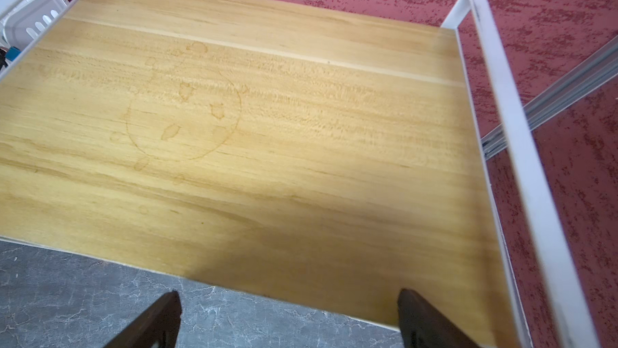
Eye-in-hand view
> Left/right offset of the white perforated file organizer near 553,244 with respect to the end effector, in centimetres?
Right: 10.3 centimetres.
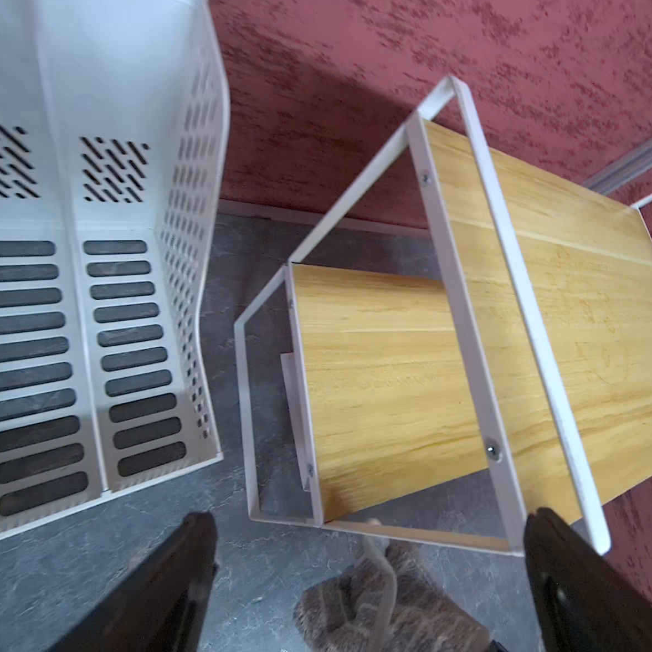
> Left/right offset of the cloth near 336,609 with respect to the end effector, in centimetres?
Left: 2.1 centimetres.
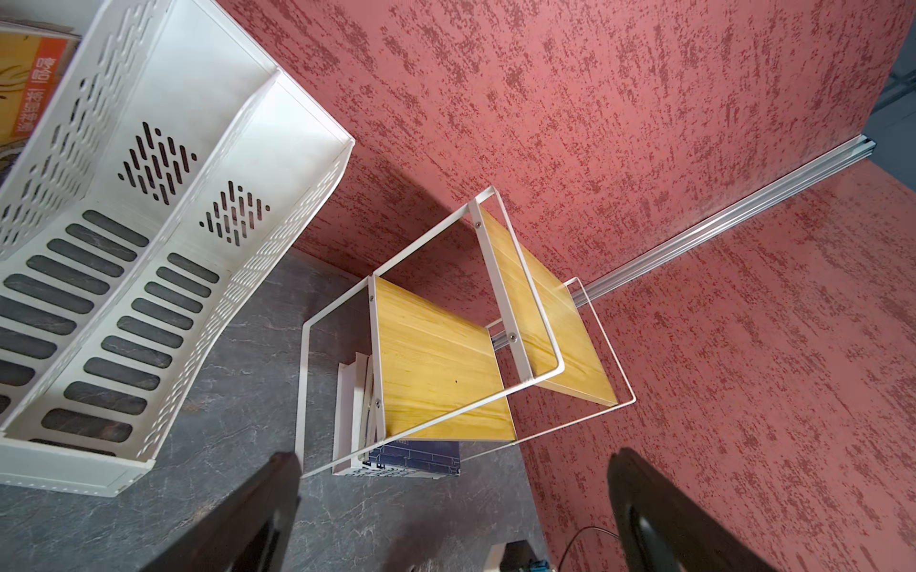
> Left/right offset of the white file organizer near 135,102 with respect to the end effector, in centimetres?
Left: 29.6 centimetres.
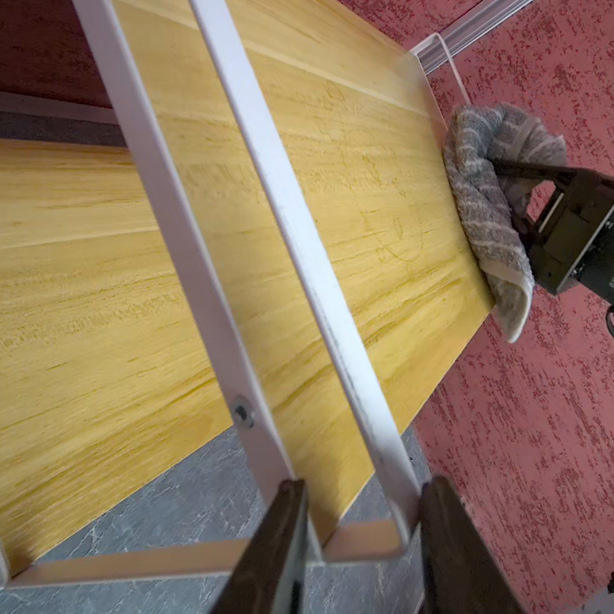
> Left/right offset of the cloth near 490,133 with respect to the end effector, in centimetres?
Right: 9.2 centimetres.
